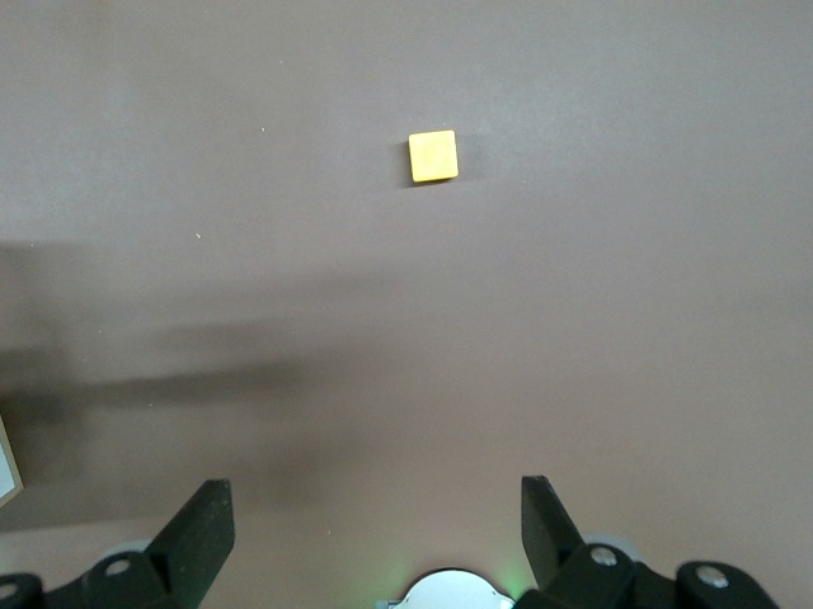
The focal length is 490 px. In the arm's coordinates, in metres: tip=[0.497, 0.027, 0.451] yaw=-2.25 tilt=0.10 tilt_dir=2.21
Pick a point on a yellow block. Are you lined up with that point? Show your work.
Yellow block: pixel (433, 151)
Spot straight below the gripper: (406, 276)
Offset right in the image: about 0.034 m
Offset up in the image: about 0.144 m
Image right, in the arm's axes = (cos(yaw), sin(yaw)) = (cos(-2.25), sin(-2.25)) = (-0.628, -0.778)
Image up, in the arm's axes = (-sin(yaw), cos(yaw)) = (0.778, -0.628)
Move = offset right * image right + offset up * image up = 0.034 * (-0.628, -0.778) + 0.144 * (0.778, -0.628) = (0.091, -0.117) m
Goal = tip + move = (0.497, 0.027) + (0.091, -0.117) = (0.588, -0.090) m
Distance to move = sqrt(0.091^2 + (-0.117)^2) = 0.148 m
Lined up (within 0.02 m)? 0.148 >= 0.02, so no
